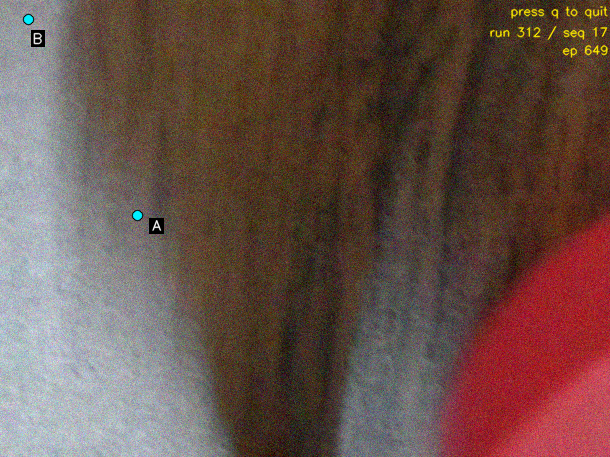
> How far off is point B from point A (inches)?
~1.0 inches
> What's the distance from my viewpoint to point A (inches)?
~4.8 inches
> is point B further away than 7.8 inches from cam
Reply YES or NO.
NO
